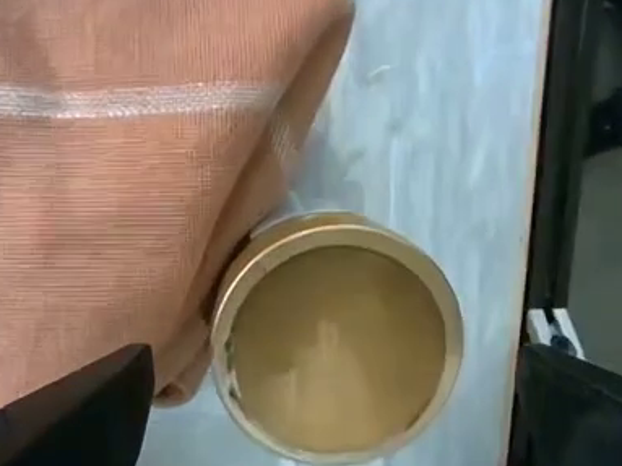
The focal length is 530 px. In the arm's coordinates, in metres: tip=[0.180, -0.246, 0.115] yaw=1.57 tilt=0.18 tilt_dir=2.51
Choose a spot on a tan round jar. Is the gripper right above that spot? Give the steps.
Tan round jar: at (336, 338)
Where the gripper would land: (321, 332)
Error right in the picture ≈ 0.004 m
Error up in the picture ≈ -0.002 m
Picture right, in the arm's axes = (cos(yaw), sin(yaw)) = (cos(1.57), sin(1.57)) = (0.001, 1.000)
Picture up, in the arm's axes = (-sin(yaw), cos(yaw)) = (-1.000, 0.001)
Move = error right × picture right + error up × picture up = 0.004 × (0.001, 1.000) + (-0.002) × (-1.000, 0.001) = (0.002, 0.004) m
Target = tip + move = (0.180, -0.246) + (0.002, 0.004) = (0.182, -0.242) m
Length of the move = √(0.002² + 0.004²) = 0.004 m
Lined up (within 0.02 m)? 0.004 < 0.02, so yes
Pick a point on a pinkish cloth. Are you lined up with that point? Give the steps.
Pinkish cloth: at (15, 195)
Where the gripper would land: (321, 332)
Error right in the picture ≈ -0.075 m
Error up in the picture ≈ 0.035 m
Picture right, in the arm's axes = (cos(yaw), sin(yaw)) = (cos(1.57), sin(1.57)) = (0.001, 1.000)
Picture up, in the arm's axes = (-sin(yaw), cos(yaw)) = (-1.000, 0.001)
Move = error right × picture right + error up × picture up = -0.075 × (0.001, 1.000) + 0.035 × (-1.000, 0.001) = (-0.035, -0.075) m
Target = tip + move = (0.180, -0.246) + (-0.035, -0.075) = (0.145, -0.321) m
Length of the move = √((-0.035)² + (-0.075)²) = 0.083 m
Lined up (within 0.02 m)? 0.083 ≥ 0.02, so no
